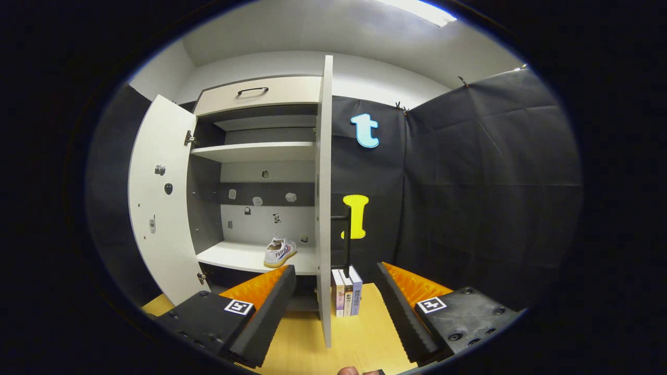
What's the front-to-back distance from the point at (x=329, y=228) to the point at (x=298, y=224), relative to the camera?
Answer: About 53.0 centimetres.
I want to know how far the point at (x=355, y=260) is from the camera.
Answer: About 106.4 centimetres.
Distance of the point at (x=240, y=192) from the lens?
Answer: About 71.6 centimetres.
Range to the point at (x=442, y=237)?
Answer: About 76.2 centimetres.
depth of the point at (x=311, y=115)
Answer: About 58.2 centimetres.
